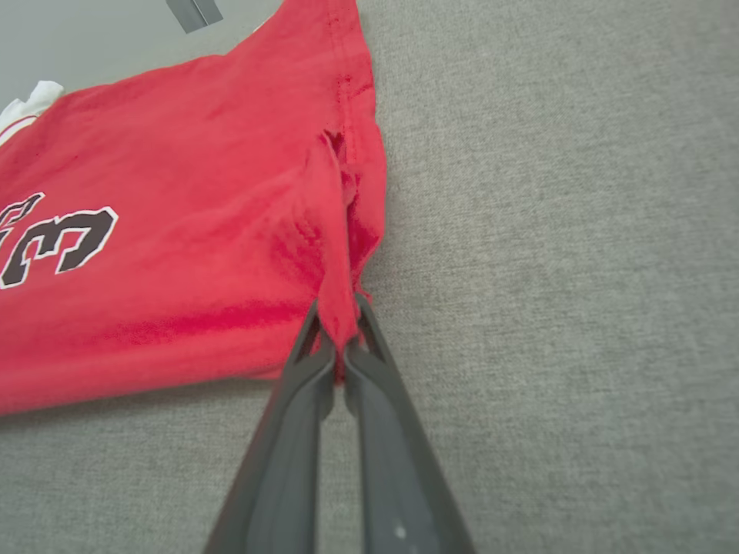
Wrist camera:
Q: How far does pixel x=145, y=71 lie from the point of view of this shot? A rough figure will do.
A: Somewhere near 262 mm.
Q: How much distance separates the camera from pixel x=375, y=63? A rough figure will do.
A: 202 mm, roughly.
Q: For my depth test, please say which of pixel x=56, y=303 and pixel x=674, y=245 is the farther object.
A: That's pixel x=56, y=303.
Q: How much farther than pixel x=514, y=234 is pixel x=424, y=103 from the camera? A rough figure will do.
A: Just about 41 mm.
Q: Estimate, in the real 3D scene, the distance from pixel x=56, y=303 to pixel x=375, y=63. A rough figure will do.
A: ~193 mm
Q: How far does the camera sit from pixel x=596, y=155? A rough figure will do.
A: 143 mm, roughly.
